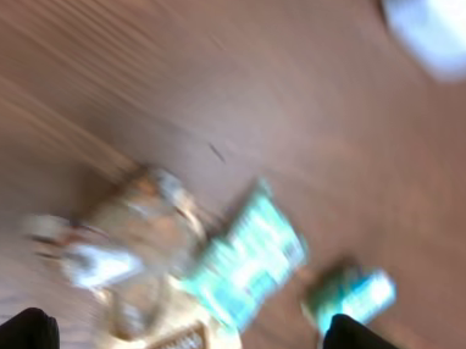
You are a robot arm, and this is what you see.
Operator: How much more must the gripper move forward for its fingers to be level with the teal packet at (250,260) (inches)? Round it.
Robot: About 9 inches
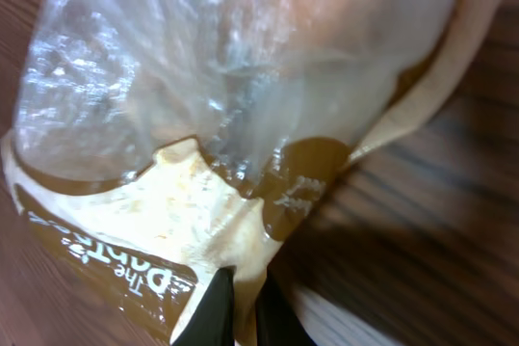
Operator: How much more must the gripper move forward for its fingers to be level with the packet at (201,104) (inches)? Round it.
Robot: About 1 inch
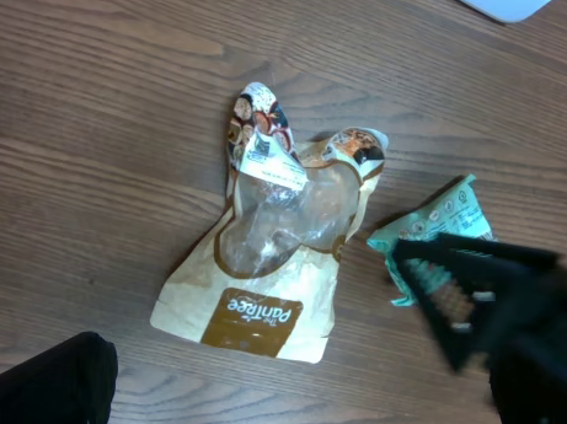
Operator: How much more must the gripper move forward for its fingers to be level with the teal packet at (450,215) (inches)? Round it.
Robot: About 10 inches
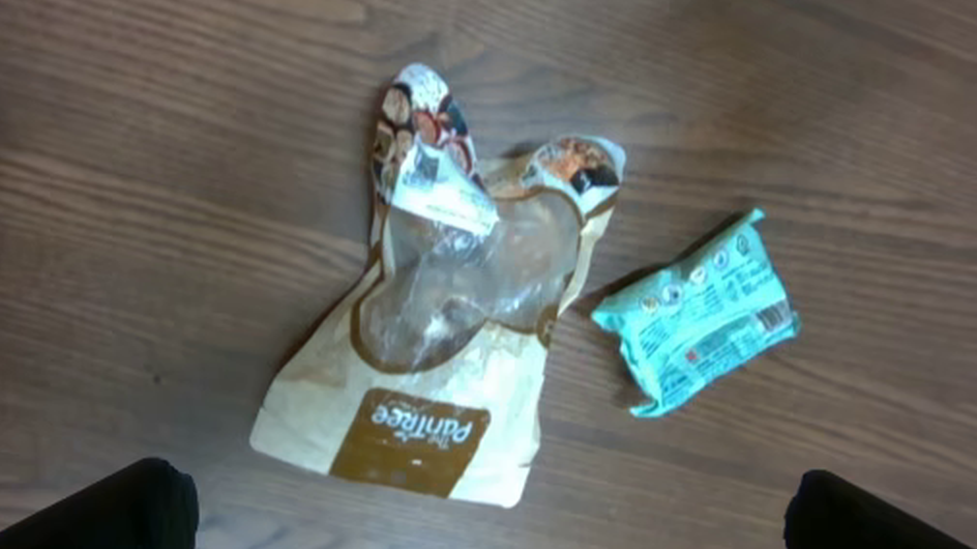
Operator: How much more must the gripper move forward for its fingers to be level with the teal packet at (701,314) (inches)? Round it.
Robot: About 9 inches
